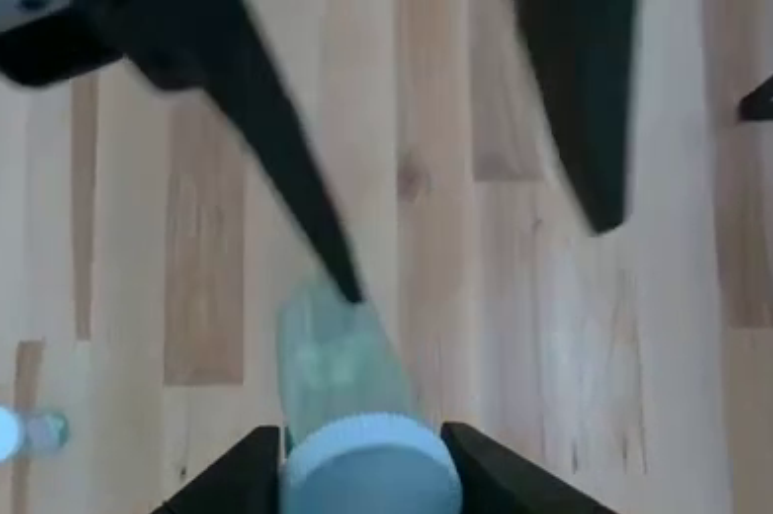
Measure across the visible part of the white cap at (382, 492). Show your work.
Physical size ≈ 2.5 cm
Endpoints: (280, 507), (459, 482)
Apparent size = sqrt((459 - 280)^2 + (507 - 482)^2) = 181 px
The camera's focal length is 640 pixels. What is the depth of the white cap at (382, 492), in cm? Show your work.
Depth = focal length * physical size / apparent size = 640 * 2.5 / 181 = 8.8 cm
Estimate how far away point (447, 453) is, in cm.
9.1
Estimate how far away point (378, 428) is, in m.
0.089
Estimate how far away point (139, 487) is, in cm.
36.2
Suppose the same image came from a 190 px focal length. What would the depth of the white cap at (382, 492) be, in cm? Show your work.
Depth = focal length * physical size / apparent size = 190 * 2.5 / 181 = 2.6 cm
